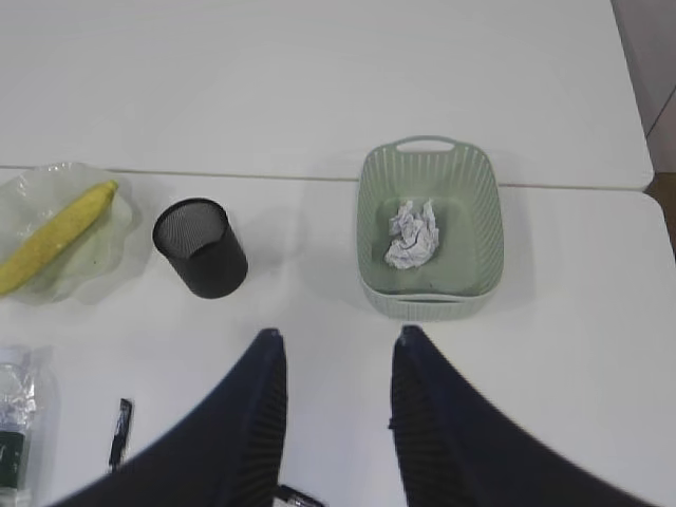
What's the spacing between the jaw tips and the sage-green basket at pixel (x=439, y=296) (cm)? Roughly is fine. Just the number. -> 40
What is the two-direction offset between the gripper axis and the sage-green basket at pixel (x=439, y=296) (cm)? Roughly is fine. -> right by 11, down by 19
